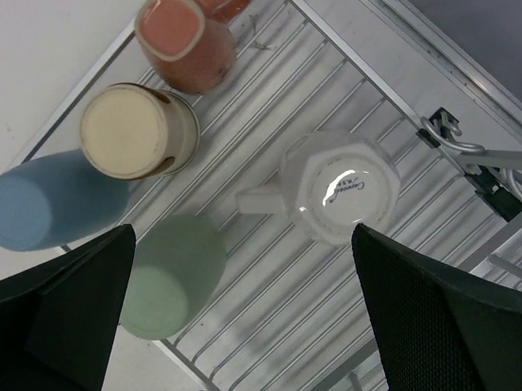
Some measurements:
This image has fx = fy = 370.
Printed on a clear overhead transparency and flipped over, which side of the green cup at 181,255 would the white cup at 338,184 show up on, right or left? left
Should an alarm that triggers when the white cup at 338,184 is right of the gripper in the camera view stay silent? no
To push the green cup at 181,255 off the farther of the photo's left and right edges, which side of it do I poke, right or left? left
